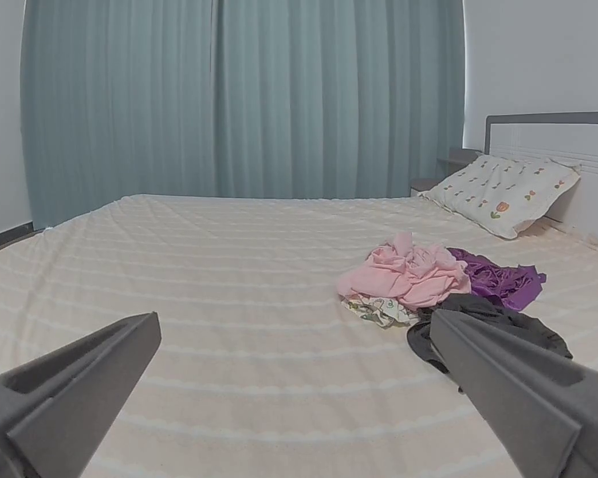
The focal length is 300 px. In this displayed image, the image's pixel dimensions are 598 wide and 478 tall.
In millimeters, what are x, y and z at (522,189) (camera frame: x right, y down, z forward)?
(831, -147, 940)

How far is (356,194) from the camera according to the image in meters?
1.88

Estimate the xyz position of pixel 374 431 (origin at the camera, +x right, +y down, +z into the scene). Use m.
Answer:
(0.096, 0.251, 0.356)

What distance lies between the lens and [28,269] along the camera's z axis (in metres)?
0.66

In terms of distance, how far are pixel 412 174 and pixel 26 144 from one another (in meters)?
2.96

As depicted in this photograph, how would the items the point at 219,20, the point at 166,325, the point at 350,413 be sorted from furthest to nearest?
the point at 219,20 → the point at 166,325 → the point at 350,413

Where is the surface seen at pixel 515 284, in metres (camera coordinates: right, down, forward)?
(0.494, 0.125, 0.607)

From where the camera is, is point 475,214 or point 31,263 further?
point 475,214

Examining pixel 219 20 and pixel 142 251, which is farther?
pixel 219 20

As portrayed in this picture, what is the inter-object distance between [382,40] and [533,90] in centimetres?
94.3

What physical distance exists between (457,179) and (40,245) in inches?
69.93

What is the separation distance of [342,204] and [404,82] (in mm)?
935

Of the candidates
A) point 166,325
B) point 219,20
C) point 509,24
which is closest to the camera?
point 166,325

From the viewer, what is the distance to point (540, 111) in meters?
1.00

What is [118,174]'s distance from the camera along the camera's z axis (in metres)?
1.88

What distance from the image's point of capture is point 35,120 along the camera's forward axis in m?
1.72

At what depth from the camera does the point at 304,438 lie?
351mm

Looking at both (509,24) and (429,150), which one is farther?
(429,150)

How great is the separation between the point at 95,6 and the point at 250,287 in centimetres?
226.5

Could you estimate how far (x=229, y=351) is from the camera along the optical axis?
50.0 centimetres

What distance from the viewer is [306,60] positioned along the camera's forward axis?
5.146 feet

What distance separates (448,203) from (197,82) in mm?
1594

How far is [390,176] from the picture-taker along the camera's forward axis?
72.94 inches
